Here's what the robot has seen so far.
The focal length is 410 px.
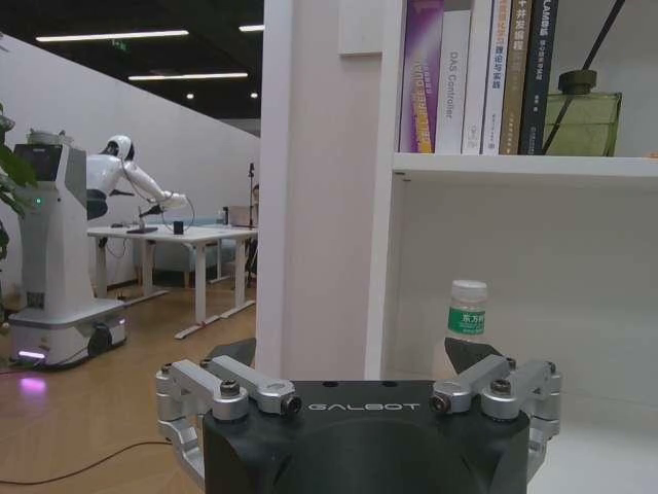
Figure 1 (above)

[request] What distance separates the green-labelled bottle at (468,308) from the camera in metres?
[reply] 0.46 metres.
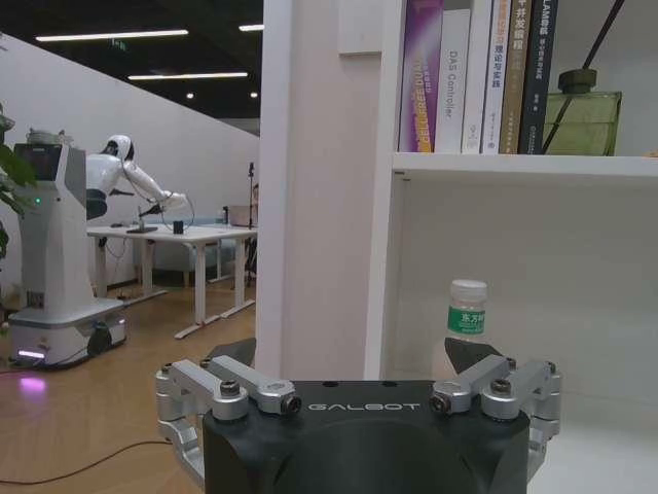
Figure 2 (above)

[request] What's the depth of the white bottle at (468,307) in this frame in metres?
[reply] 0.46 metres.
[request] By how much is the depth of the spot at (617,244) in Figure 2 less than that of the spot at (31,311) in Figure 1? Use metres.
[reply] 1.73 metres.
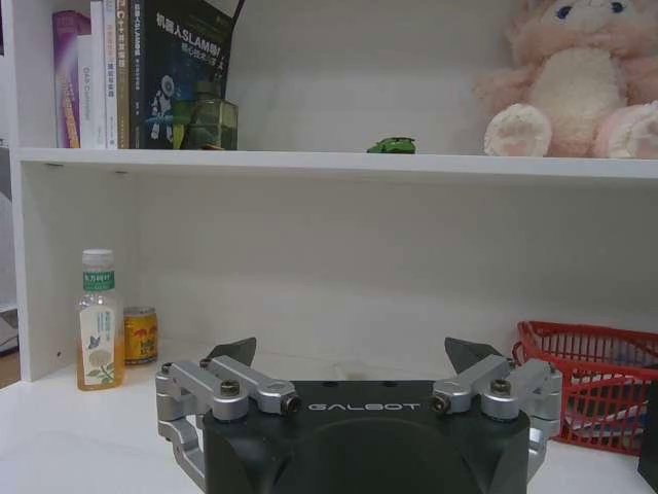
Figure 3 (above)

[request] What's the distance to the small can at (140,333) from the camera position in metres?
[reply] 0.66 metres.
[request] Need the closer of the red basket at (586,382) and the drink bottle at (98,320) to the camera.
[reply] The red basket.
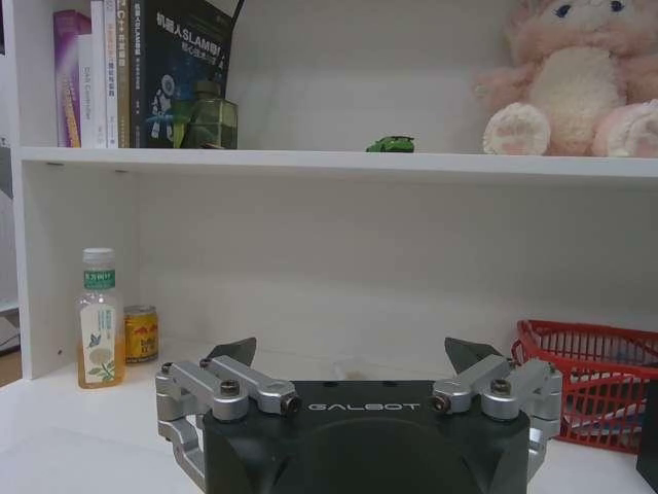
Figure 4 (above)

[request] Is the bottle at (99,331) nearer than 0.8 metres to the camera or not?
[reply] Yes.
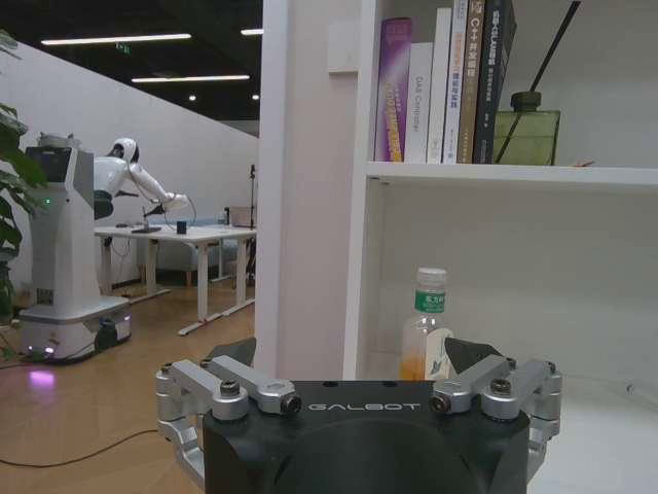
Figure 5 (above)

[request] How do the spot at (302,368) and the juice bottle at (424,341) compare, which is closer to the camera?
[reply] The juice bottle at (424,341).
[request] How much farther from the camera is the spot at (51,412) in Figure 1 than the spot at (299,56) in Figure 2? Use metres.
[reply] 1.20 metres.
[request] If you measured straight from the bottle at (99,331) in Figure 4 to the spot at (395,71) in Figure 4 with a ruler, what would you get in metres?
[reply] 0.61 metres.
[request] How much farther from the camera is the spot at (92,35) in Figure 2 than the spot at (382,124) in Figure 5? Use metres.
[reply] 5.58 metres.
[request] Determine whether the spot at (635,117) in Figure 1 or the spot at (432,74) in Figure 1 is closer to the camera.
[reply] The spot at (432,74) in Figure 1.
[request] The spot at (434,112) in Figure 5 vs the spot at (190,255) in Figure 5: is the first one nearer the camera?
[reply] Yes.
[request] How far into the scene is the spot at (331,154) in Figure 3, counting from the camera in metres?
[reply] 0.46 metres.
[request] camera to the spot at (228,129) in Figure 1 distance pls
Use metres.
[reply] 6.16 metres.
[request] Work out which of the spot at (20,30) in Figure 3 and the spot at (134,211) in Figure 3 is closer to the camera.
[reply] The spot at (20,30) in Figure 3.
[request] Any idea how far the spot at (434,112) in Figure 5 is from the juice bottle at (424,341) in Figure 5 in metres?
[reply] 0.31 metres.
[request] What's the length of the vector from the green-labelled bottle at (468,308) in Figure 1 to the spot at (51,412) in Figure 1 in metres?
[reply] 2.18 metres.
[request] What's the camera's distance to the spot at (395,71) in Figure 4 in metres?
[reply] 0.66 metres.
